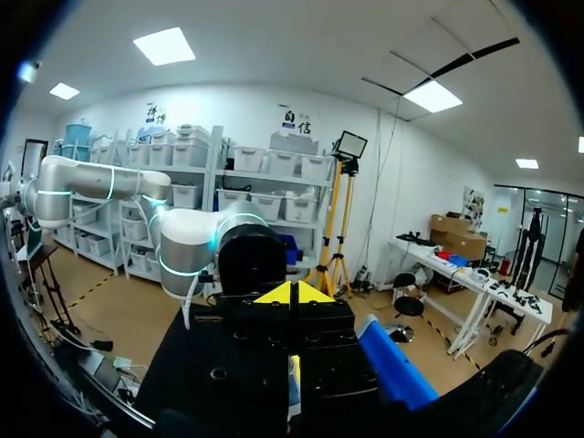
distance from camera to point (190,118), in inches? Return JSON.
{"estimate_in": 78.8}
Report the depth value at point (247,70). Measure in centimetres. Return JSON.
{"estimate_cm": 177.1}
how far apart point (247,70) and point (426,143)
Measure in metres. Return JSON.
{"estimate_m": 2.943}
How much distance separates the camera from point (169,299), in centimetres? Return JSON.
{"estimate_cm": 158.3}
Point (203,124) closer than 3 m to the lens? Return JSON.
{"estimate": true}
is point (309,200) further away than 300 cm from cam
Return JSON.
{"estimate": false}
